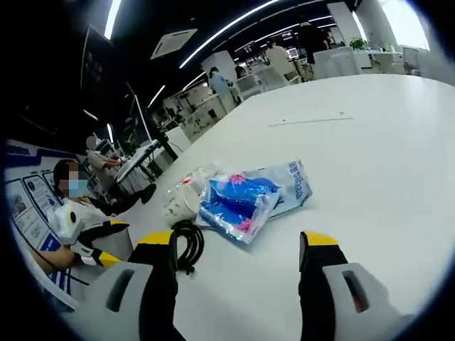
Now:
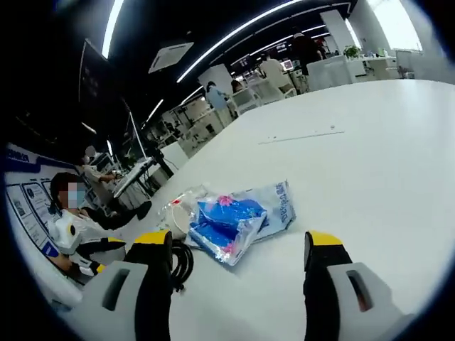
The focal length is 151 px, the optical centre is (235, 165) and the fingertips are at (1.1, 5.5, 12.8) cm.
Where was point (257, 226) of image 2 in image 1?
[272, 203]
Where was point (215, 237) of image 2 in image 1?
[227, 216]
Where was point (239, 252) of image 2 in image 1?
[255, 229]
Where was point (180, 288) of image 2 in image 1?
[191, 270]
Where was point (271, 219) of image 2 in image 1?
[286, 196]
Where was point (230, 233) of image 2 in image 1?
[246, 210]
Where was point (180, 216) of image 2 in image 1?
[190, 195]
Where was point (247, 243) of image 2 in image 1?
[263, 220]
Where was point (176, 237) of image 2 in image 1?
[186, 218]
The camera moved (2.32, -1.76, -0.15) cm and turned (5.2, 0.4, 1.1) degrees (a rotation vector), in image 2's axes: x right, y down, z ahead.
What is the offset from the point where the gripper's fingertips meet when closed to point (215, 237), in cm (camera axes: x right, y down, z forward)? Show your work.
Same point in image 1: (227, 216)
Lens distortion: too large to triangulate
Estimated depth ≈ 23.6 cm
Right of the camera ≈ -3.4 cm
Down from the camera ≈ 12.4 cm
From the fingertips = (right, down, depth) - fingertips = (-3.4, 12.4, 23.6) - (1.1, 5.5, 12.8) = (-4.5, 6.9, 10.8) cm
Between the fingers? no
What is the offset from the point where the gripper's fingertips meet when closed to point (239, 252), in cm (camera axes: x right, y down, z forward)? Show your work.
Same point in image 1: (255, 229)
Lens distortion: too large to triangulate
Estimated depth ≈ 18.3 cm
Right of the camera ≈ 0.6 cm
Down from the camera ≈ 12.0 cm
From the fingertips = (right, down, depth) - fingertips = (0.6, 12.0, 18.3) - (1.1, 5.5, 12.8) = (-0.5, 6.5, 5.5) cm
Between the fingers? no
